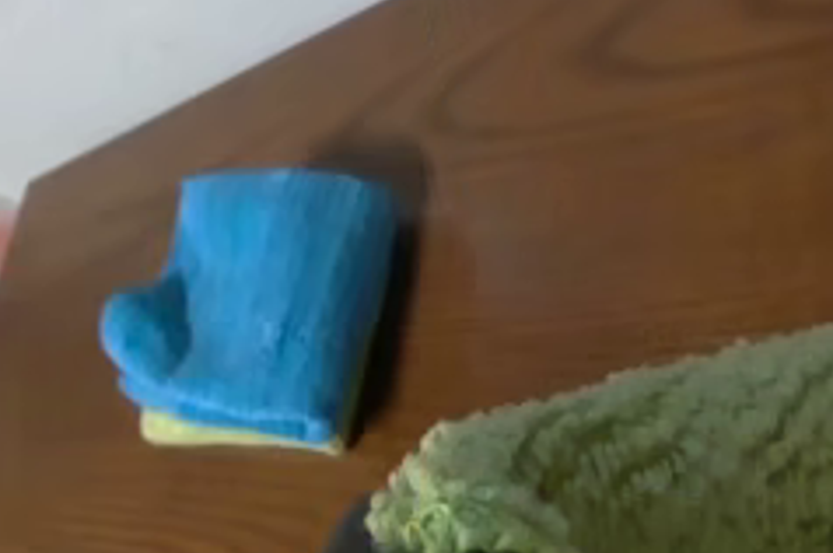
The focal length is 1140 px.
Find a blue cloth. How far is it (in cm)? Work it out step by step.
Position in the image: (236, 337)
Opposite edges: (216, 425), (272, 172)
Size in pixels = √((272 − 216)² + (425 − 172)²) = 259 px
True size ≈ 13.2 cm
Distance from the camera = focal length × true size ÷ size in pixels = 1140 × 13.2 ÷ 259 = 58.1 cm
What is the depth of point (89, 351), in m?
0.853
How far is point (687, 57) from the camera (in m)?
0.505
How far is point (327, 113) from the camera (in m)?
0.730
